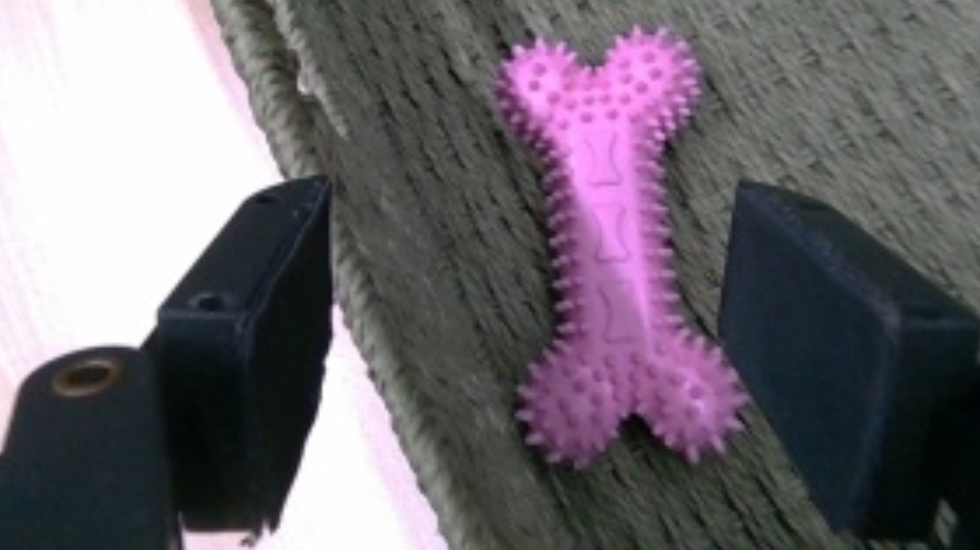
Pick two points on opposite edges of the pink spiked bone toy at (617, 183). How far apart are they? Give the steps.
True size ≈ 9.7 cm
Edge pixels: (609, 52), (633, 416)
Size in pixels = √((633 − 609)² + (416 − 52)²) = 365 px
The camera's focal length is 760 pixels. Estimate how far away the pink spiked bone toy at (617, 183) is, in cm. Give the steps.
Depth = focal length × true size / size in pixels = 760 × 9.7 / 365 = 20.2 cm
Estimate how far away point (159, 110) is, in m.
0.273
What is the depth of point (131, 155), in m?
0.271
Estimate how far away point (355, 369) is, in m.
0.239
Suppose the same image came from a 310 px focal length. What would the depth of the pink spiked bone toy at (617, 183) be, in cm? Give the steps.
Depth = focal length × true size / size in pixels = 310 × 9.7 / 365 = 8.2 cm
